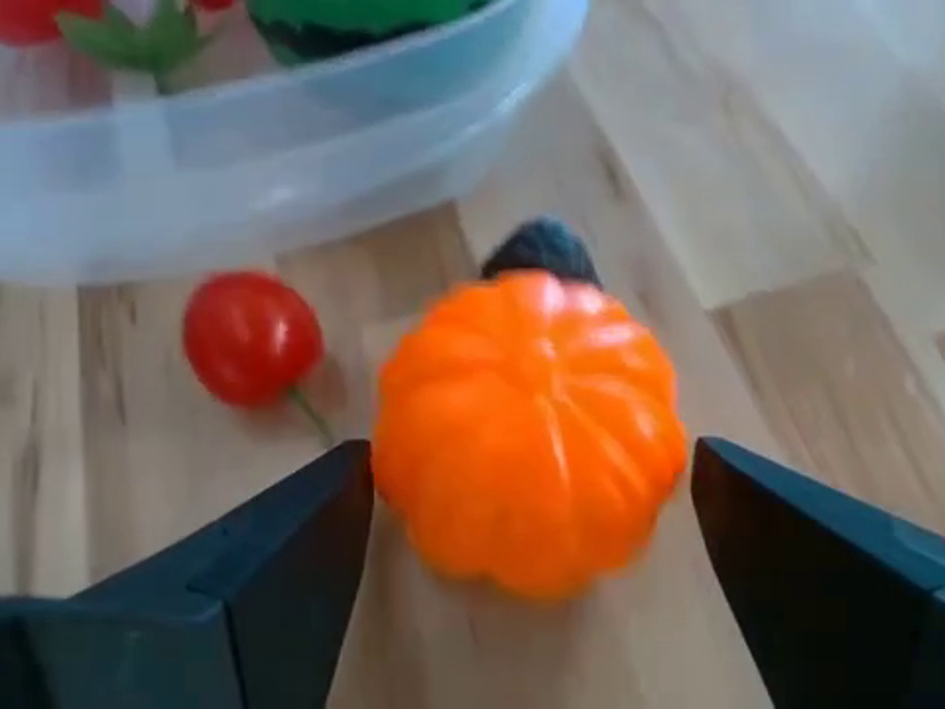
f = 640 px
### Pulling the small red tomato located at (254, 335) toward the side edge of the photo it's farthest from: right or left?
Right.

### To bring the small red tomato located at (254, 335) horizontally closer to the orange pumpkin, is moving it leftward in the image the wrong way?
Yes.

